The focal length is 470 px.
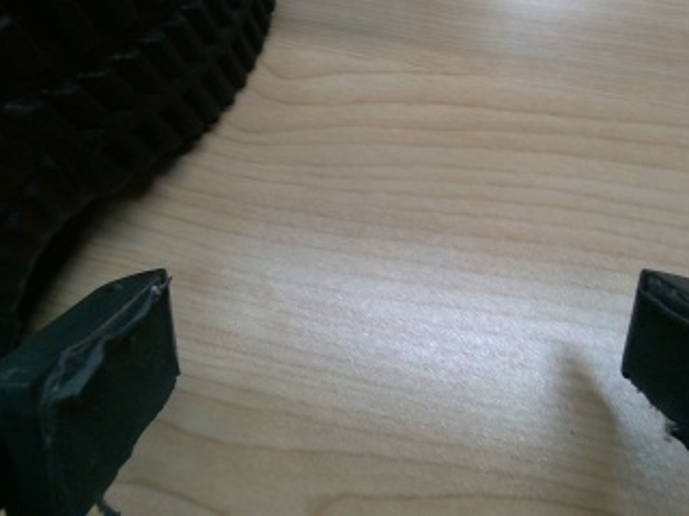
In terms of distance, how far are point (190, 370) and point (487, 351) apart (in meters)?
0.072

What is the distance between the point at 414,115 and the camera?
0.478ft

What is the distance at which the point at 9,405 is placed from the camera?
0.176ft

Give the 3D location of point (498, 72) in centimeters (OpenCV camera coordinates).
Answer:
(5.0, -6.1, 15.0)

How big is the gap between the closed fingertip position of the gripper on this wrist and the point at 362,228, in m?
0.023

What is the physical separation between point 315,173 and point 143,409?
84mm

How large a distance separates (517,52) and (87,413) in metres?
0.157

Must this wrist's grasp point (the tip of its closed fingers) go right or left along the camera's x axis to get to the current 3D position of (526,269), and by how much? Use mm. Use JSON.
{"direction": "right", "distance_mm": 35}

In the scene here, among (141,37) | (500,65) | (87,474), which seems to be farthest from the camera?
(500,65)

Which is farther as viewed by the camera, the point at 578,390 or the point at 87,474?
the point at 578,390

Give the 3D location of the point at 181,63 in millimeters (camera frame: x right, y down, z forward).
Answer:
(-45, -54, 130)

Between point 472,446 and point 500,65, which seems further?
point 500,65

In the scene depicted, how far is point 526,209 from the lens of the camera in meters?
0.127

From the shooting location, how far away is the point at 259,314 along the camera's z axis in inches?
4.74

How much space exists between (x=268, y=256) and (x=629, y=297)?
9.3 centimetres

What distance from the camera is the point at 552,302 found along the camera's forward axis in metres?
0.114

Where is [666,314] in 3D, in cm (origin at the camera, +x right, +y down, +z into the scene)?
(5.1, 0.9, 7.3)

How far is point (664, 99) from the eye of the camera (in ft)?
0.455

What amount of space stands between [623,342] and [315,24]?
0.143 metres

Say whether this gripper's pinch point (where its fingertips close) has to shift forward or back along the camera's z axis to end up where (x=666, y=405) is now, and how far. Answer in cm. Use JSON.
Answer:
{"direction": "back", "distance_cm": 3.6}

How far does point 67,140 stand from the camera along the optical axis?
110 millimetres

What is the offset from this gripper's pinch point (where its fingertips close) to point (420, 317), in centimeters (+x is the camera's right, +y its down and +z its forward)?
(0.7, 0.8, 0.4)

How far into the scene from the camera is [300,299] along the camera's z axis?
0.121m

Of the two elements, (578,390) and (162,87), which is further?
(162,87)

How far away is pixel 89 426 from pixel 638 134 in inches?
5.95

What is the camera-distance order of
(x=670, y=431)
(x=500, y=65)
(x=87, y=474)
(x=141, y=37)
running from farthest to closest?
(x=500, y=65) → (x=141, y=37) → (x=670, y=431) → (x=87, y=474)

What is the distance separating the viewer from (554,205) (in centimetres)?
12.6
